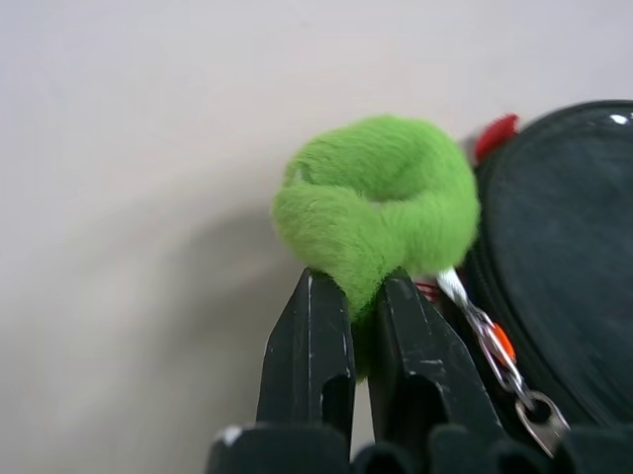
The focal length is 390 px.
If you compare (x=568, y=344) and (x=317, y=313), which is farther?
(x=568, y=344)

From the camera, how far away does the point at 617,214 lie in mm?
153

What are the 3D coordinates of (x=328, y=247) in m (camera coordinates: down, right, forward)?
(0.001, 0.003, 0.079)

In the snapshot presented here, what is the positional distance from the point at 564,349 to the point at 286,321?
3.88 inches

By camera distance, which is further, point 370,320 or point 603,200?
point 603,200

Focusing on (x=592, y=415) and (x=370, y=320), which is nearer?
(x=370, y=320)

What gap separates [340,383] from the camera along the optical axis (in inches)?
2.37

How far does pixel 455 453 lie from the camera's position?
5.3cm

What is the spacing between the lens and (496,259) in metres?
0.13

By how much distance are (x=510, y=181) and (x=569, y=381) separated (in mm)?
76

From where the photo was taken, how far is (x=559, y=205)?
15.2 centimetres

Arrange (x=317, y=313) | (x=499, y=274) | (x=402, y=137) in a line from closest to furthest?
(x=317, y=313), (x=402, y=137), (x=499, y=274)

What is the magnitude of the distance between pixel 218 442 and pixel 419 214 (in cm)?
6.3

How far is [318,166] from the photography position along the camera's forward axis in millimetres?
96

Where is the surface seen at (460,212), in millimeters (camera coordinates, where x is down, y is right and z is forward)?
(-7, 37, 97)

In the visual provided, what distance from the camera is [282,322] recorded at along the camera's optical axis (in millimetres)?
72

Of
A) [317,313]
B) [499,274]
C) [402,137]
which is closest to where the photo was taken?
[317,313]

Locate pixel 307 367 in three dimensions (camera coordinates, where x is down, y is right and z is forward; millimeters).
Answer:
(20, -1, 60)

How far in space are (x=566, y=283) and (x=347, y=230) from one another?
9.9 centimetres

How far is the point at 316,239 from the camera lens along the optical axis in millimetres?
81

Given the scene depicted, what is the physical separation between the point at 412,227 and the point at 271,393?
49 millimetres

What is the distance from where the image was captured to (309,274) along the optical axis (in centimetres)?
7.9

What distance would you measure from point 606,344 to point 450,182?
0.272 feet
